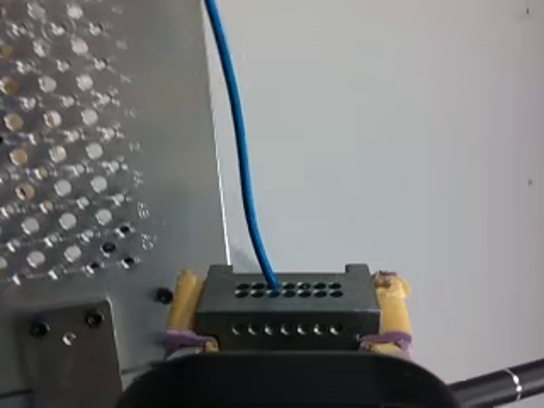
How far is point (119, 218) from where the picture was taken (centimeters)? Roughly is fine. Roughly 31 centimeters.
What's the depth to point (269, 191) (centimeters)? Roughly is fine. Roughly 36 centimeters from the viewpoint.
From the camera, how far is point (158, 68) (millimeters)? Maybe 314 millimeters.
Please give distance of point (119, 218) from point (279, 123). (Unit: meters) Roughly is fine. Roughly 0.13 meters.
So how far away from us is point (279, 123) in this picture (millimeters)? 360 millimeters.
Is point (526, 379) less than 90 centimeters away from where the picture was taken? yes
